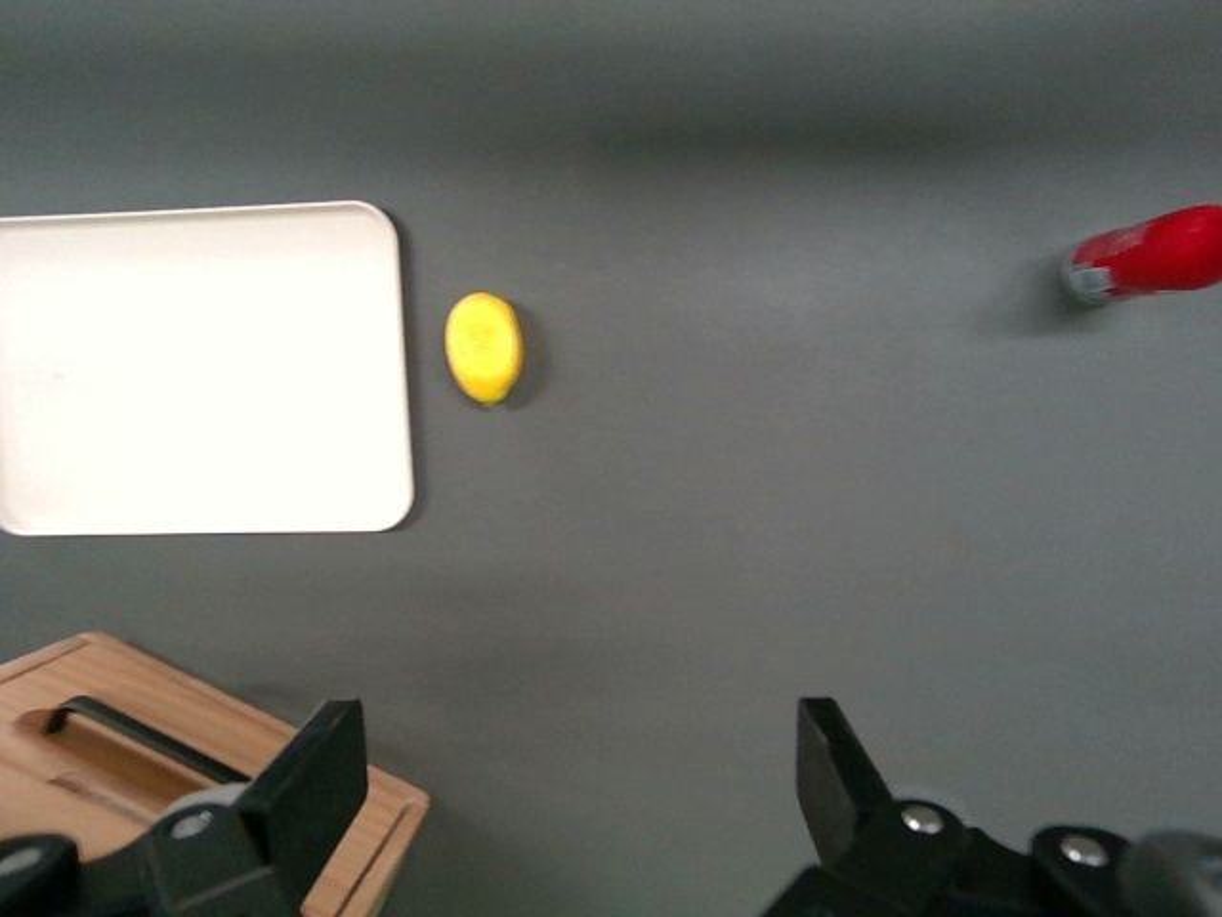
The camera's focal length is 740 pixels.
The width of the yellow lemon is 5.9 cm.
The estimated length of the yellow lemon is 8.5 cm.
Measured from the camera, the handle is 52.5 cm away.
